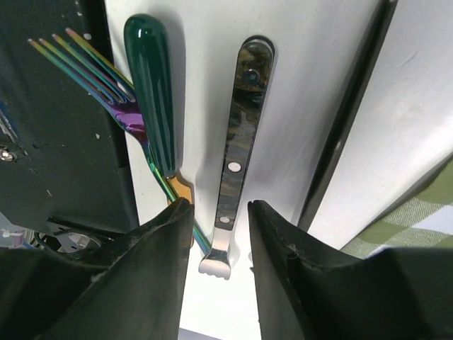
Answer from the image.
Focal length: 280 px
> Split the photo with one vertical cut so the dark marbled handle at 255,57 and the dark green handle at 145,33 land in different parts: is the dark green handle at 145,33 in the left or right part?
left
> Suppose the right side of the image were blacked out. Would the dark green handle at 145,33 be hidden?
no
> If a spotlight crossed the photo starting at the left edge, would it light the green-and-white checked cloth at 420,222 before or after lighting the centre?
after
